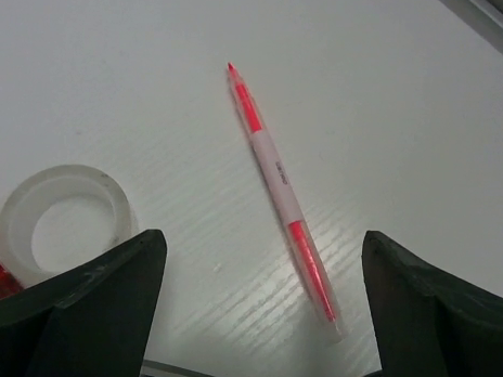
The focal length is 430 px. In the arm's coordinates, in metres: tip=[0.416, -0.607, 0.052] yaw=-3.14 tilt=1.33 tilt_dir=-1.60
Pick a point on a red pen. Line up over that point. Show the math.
Red pen: at (305, 252)
Where the gripper would land: (253, 269)
Error right in the picture ≈ 0.023 m
Error up in the picture ≈ 0.007 m
Picture right, in the arm's axes = (cos(yaw), sin(yaw)) = (cos(-3.14), sin(-3.14)) = (-1.000, -0.002)
Picture up, in the arm's axes = (-sin(yaw), cos(yaw)) = (0.002, -1.000)
Move = error right × picture right + error up × picture up = 0.023 × (-1.000, -0.002) + 0.007 × (0.002, -1.000) = (-0.023, -0.007) m
New position = tip + move = (0.416, -0.607) + (-0.023, -0.007) = (0.393, -0.614) m
Length of the move = √((-0.023)² + (-0.007)²) = 0.024 m
Lined up before moving (within 0.02 m)? 0.024 ≥ 0.02, so no
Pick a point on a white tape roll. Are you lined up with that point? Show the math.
White tape roll: at (54, 184)
Where the gripper would land: (253, 269)
Error right in the picture ≈ -0.085 m
Error up in the picture ≈ 0.029 m
Picture right, in the arm's axes = (cos(yaw), sin(yaw)) = (cos(-3.14), sin(-3.14)) = (-1.000, -0.002)
Picture up, in the arm's axes = (-sin(yaw), cos(yaw)) = (0.002, -1.000)
Move = error right × picture right + error up × picture up = -0.085 × (-1.000, -0.002) + 0.029 × (0.002, -1.000) = (0.085, -0.029) m
New position = tip + move = (0.416, -0.607) + (0.085, -0.029) = (0.501, -0.636) m
Length of the move = √(0.085² + (-0.029)²) = 0.090 m
Lined up (within 0.02 m)? 0.090 ≥ 0.02, so no
